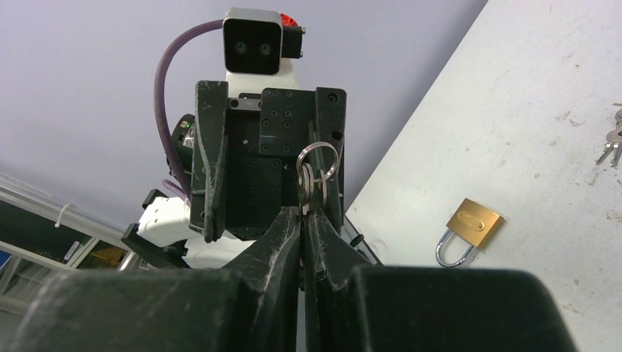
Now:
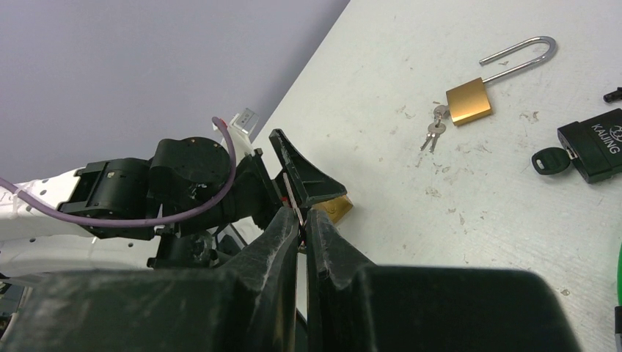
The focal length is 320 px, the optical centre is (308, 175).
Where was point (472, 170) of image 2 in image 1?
out of view
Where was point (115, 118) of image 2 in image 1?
hidden
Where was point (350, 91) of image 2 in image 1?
[493, 99]
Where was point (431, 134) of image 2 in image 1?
[612, 144]
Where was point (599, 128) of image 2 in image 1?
out of view
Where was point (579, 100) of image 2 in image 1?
out of view
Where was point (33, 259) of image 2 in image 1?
[207, 259]
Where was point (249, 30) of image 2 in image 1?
[378, 48]
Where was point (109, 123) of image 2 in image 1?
hidden
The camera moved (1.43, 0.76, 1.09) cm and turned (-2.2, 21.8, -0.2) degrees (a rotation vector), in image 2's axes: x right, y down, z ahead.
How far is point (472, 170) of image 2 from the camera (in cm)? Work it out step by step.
In image 1: out of view, so can't triangulate
Estimated depth ≈ 36.5 cm
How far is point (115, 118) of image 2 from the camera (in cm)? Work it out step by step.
In image 1: hidden, so can't triangulate
Estimated depth ≈ 62.8 cm
